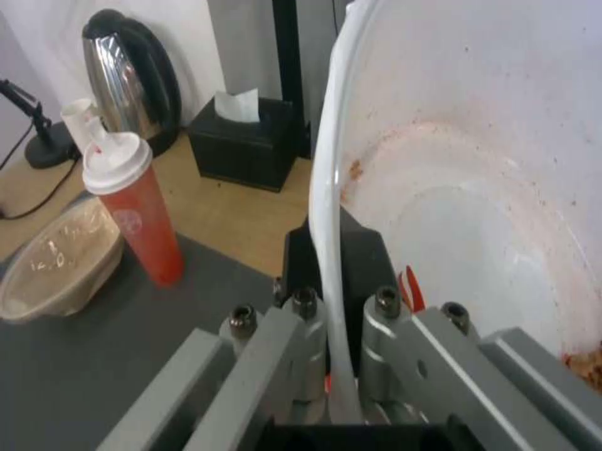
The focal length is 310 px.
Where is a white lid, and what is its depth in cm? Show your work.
Position in the image: (118, 157)
Edges: (83, 154), (150, 162)
Span in pixels = sqrt((150 - 83)**2 + (162 - 154)**2) = 67 px
Physical span ~ 8.8 cm
Distance = focal length * physical span / span in pixels = 310 * 8.8 / 67 = 40.7 cm
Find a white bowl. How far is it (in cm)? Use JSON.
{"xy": [53, 277], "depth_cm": 51.0}
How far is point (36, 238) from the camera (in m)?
0.514
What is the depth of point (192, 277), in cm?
52.7
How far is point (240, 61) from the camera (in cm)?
70.7
